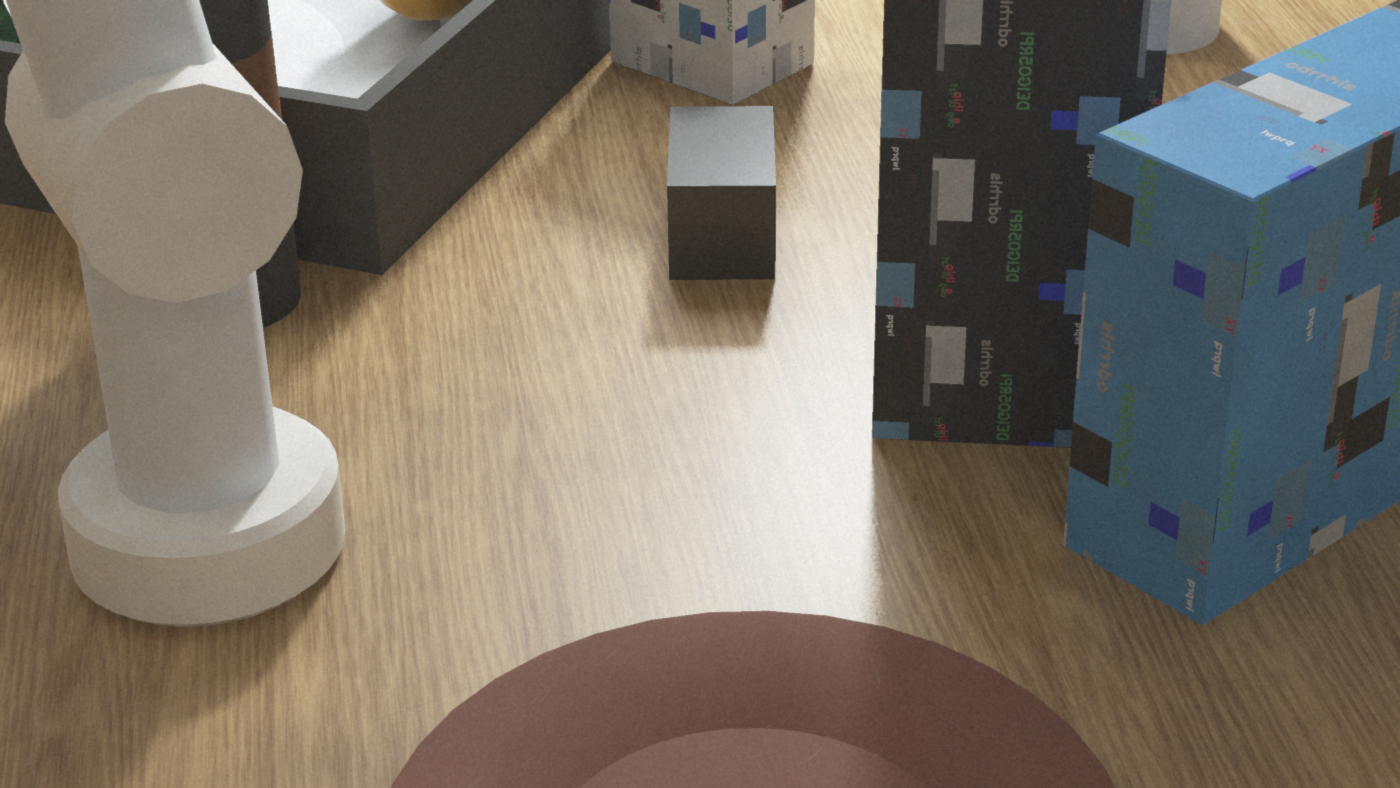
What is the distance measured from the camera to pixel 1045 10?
2.671ft

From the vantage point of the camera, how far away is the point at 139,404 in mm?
794

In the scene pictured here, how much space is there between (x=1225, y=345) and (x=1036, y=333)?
0.129 metres

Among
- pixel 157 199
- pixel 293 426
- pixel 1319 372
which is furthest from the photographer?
pixel 293 426

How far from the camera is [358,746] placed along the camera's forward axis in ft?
2.513

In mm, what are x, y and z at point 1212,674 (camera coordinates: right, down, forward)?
(164, 90, 791)

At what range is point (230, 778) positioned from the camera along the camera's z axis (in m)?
0.754

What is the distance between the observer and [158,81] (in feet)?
2.395

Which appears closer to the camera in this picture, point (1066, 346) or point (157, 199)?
point (157, 199)

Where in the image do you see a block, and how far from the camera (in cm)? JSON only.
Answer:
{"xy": [721, 193], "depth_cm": 99.3}

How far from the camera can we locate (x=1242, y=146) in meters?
0.758

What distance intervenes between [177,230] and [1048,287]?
0.307 metres

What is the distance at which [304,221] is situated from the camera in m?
1.022

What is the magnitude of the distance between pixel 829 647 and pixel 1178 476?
12.6 cm

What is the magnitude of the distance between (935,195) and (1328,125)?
143 mm

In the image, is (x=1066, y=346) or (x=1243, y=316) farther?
(x=1066, y=346)

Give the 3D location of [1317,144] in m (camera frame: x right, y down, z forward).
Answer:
(0.190, -0.077, 0.758)

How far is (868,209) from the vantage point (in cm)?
106.5
